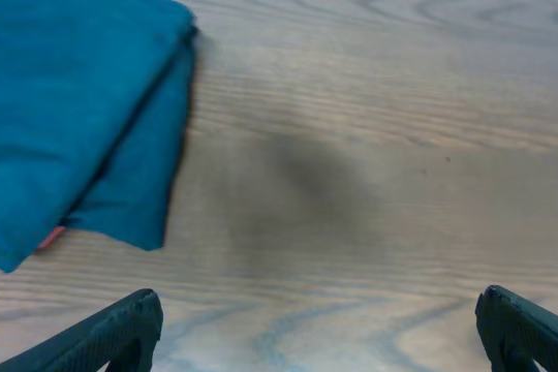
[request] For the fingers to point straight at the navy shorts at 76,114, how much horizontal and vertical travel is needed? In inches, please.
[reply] Move 7.7 inches to the left and 0.3 inches up.
